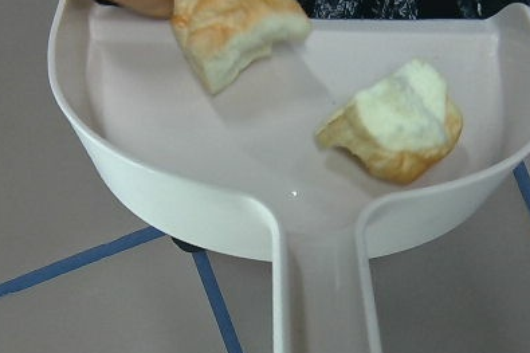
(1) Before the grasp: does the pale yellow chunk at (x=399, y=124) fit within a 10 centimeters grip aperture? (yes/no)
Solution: yes
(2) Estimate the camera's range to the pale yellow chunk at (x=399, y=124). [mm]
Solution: 258 millimeters
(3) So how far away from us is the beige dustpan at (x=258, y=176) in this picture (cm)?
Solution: 26.3 centimeters
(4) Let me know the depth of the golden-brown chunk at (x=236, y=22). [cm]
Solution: 27.0 centimeters
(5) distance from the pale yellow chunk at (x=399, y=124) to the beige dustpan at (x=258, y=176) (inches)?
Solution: 2.5 inches
